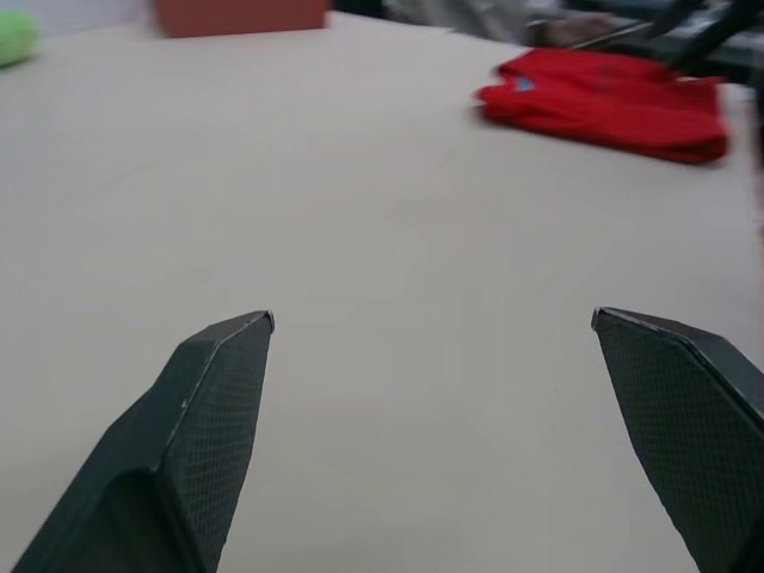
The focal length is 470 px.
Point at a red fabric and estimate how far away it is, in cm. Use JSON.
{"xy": [595, 114], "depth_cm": 42.9}
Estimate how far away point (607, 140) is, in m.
0.406
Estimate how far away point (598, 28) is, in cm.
87.6
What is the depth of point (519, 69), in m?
0.545
